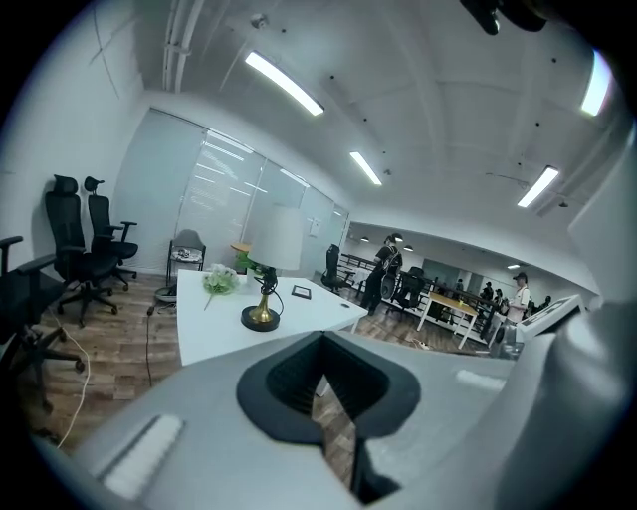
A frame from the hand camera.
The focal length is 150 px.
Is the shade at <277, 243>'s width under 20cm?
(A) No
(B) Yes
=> B
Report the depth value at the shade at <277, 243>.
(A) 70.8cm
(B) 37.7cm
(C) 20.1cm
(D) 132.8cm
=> B
